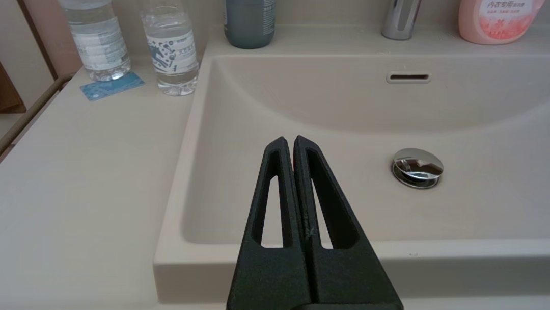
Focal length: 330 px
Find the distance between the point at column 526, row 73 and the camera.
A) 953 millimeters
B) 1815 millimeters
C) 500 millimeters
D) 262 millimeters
C) 500 millimeters
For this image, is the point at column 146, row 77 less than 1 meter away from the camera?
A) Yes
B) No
A) Yes
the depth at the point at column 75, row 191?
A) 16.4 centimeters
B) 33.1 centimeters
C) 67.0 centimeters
B) 33.1 centimeters
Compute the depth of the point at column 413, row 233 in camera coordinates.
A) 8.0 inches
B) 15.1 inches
B) 15.1 inches
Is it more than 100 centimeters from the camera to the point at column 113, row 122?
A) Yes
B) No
B) No
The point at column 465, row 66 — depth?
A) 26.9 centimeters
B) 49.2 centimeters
B) 49.2 centimeters
